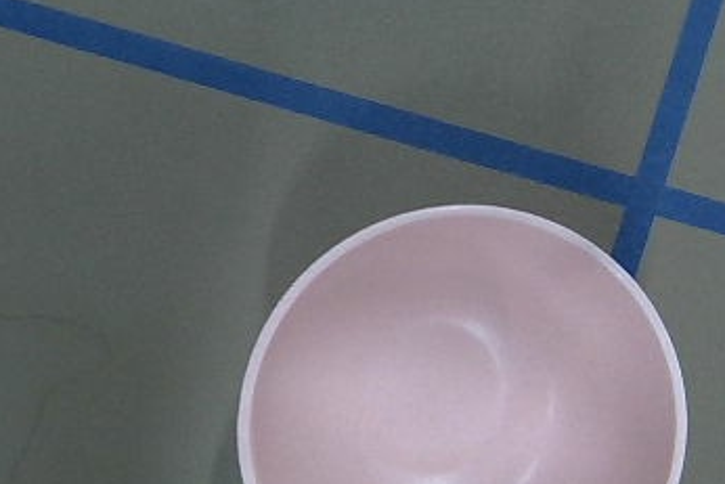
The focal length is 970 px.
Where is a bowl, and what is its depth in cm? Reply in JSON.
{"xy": [466, 399], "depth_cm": 31.4}
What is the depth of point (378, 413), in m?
0.311
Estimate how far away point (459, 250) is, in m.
0.281
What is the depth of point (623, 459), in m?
0.284
